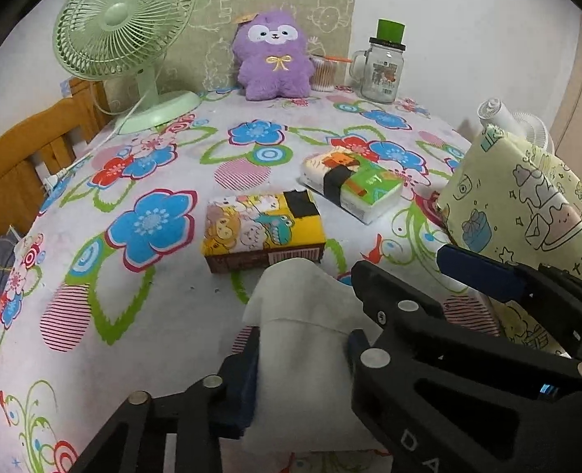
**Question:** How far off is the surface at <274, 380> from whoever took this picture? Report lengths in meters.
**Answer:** 0.083 m

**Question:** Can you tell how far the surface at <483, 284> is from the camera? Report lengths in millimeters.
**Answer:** 103 mm

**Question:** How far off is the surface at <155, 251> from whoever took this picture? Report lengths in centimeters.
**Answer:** 16.9 cm

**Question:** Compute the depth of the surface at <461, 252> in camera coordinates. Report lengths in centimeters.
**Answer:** 11.8 cm

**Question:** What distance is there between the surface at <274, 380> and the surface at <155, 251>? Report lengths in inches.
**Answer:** 5.3 in

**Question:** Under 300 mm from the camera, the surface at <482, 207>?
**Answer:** Yes

